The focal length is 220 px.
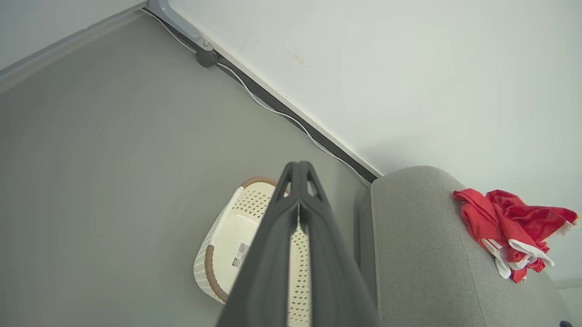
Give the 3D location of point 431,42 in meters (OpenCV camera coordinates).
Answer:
(0.330, -0.268, 0.510)

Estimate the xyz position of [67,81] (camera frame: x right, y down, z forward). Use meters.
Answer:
(-0.417, -0.142, 0.394)

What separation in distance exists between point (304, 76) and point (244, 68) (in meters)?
0.17

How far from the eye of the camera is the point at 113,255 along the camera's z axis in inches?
13.19

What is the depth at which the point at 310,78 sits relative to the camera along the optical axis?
2.093 feet

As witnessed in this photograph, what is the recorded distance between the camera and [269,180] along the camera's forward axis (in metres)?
0.41

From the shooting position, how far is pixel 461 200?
20.37 inches

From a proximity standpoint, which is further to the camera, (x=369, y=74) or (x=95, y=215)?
(x=369, y=74)

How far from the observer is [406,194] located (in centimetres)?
57.9

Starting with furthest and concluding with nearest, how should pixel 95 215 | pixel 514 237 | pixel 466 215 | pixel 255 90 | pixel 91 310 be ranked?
pixel 255 90, pixel 466 215, pixel 514 237, pixel 95 215, pixel 91 310

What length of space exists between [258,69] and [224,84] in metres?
0.11

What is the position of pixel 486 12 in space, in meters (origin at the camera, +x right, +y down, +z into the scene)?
(0.414, -0.306, 0.442)

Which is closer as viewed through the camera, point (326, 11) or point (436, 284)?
point (436, 284)

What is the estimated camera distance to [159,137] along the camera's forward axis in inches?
18.05

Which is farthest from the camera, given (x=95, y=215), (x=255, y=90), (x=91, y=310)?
(x=255, y=90)

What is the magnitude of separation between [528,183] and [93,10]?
1310 mm

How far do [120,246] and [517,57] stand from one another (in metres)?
0.89

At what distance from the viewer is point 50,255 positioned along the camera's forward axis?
291 millimetres

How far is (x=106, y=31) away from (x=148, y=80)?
0.462ft

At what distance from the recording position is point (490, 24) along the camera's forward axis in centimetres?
45.5

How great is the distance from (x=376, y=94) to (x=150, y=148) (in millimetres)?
582

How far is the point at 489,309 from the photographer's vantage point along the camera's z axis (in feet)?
1.21

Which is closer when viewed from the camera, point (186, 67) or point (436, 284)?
point (436, 284)
